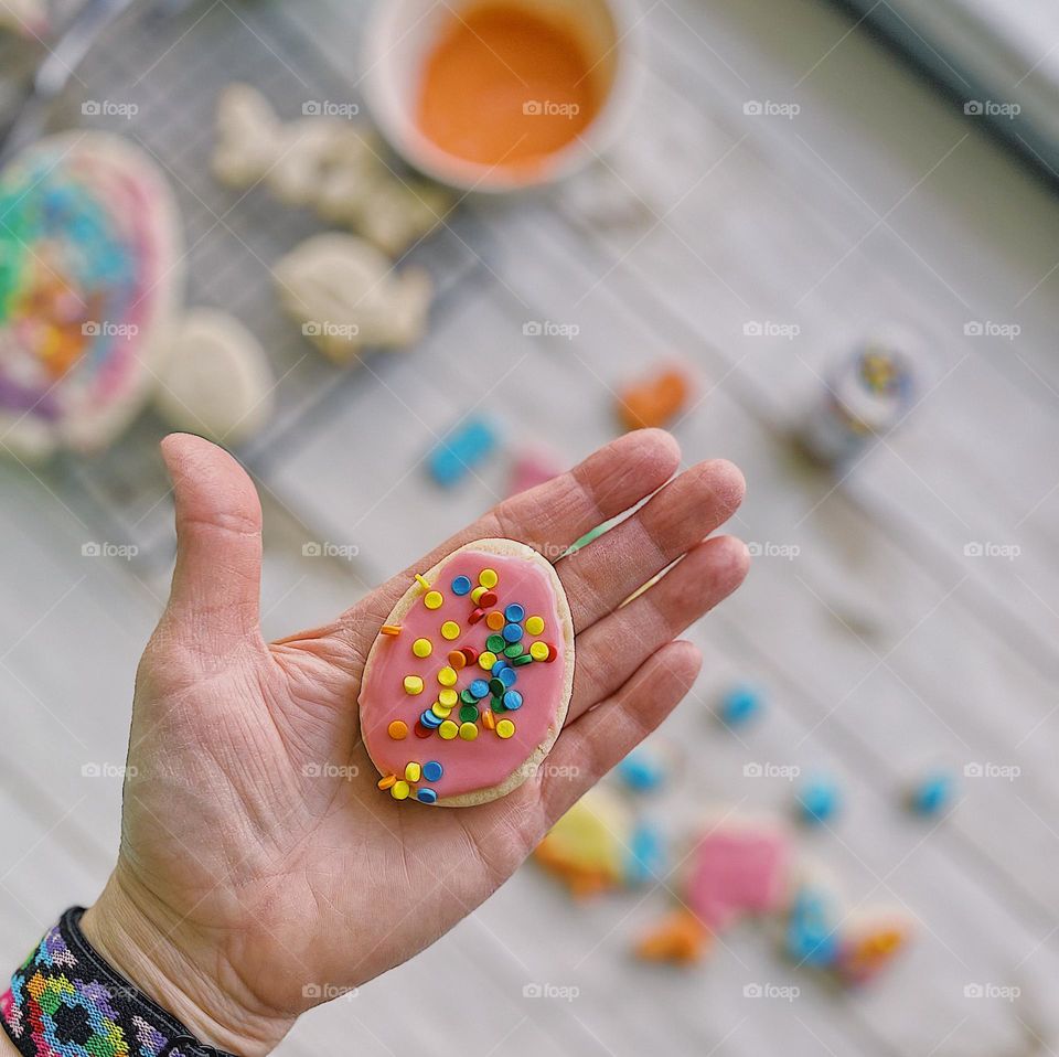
(1) Tell me how long the blue candy piece located at [813, 929] is, end to end. I need it in centimetres.
Solution: 2.8 centimeters
(2) What width must the gripper clear to close on the blue candy piece located at [813, 929] (centimetres)?
Solution: 1.8 centimeters
(3) what length is the orange candy piece located at [654, 399]
I need it in centimetres.
Solution: 2.8 centimeters
(4) Give me the depth of the blue candy piece located at [813, 929]. I need it in centimetres.
Solution: 61.1 centimeters
(5) How much jaw opening does the blurred sugar cookie located at [352, 296] require (centimetres)?
Solution: 4.4 centimeters
(6) What's the depth of the orange candy piece located at [654, 399] in this frame (centimetres)?
Solution: 63.4 centimeters
